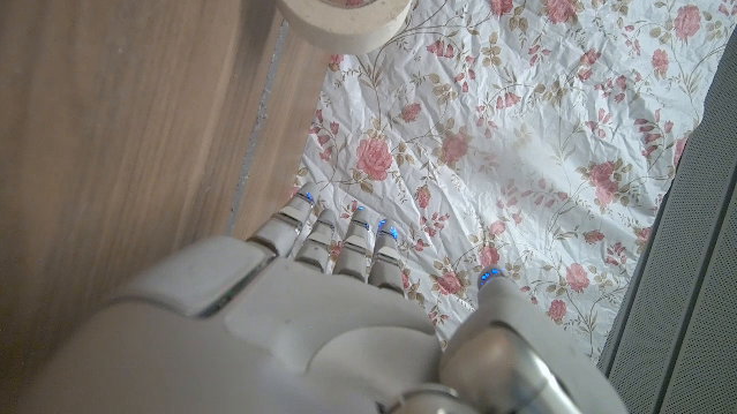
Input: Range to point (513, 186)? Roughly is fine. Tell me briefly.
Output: Measured from the camera, point (513, 186) is 22 in away.
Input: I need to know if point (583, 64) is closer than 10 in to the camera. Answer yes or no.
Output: no
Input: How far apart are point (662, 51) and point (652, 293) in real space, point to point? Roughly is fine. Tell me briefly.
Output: Measured in 3D, the distance from point (662, 51) to point (652, 293) is 35 in.
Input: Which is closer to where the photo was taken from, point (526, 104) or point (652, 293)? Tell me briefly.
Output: Point (526, 104) and point (652, 293) differ in depth, and the closer of them is point (526, 104).
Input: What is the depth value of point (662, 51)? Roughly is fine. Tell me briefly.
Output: The range from the camera to point (662, 51) is 22 in.
